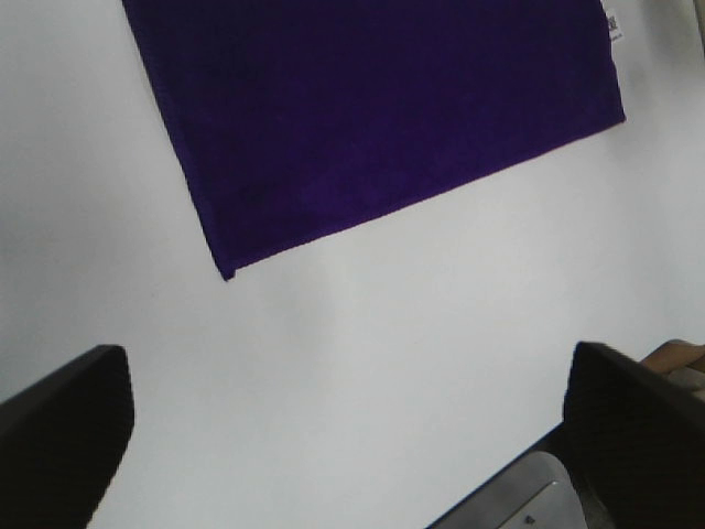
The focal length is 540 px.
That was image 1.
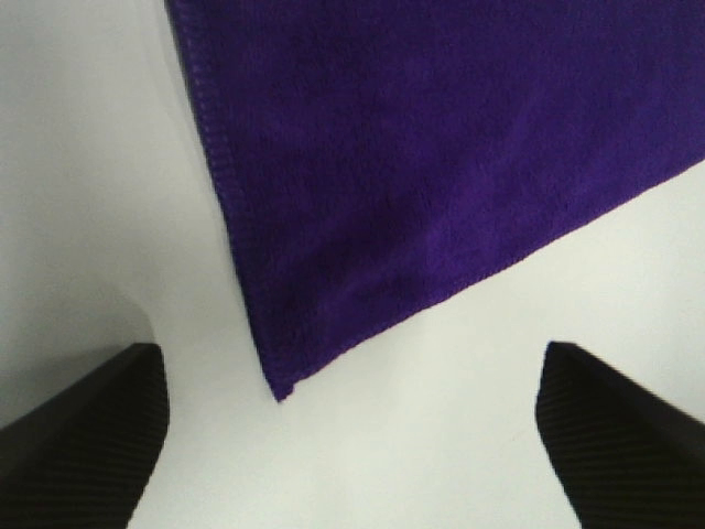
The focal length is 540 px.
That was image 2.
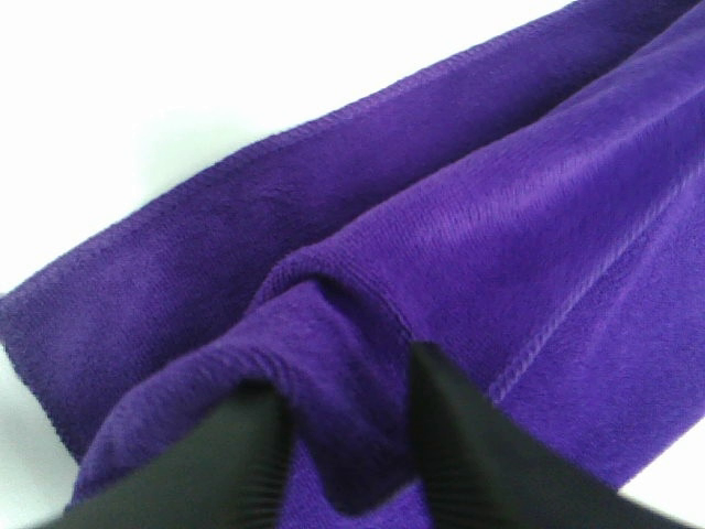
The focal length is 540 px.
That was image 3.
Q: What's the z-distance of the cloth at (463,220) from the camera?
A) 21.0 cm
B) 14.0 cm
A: B
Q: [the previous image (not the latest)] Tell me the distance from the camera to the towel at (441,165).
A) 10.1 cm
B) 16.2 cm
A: B
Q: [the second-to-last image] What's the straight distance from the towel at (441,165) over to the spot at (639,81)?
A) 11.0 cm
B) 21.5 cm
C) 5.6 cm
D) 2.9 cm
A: A
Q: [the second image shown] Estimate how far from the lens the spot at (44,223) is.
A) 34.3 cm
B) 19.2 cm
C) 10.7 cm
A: C
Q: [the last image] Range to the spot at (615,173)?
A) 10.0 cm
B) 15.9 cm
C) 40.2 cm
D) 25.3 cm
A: B
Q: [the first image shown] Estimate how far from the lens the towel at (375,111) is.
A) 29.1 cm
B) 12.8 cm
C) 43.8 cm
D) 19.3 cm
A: A
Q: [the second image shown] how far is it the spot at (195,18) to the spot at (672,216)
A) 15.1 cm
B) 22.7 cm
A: B
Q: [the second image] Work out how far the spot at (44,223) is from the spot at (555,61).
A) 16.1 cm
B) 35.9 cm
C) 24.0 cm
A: A
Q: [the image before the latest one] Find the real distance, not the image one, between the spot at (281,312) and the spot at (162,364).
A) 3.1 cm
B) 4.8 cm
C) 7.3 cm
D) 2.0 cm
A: A
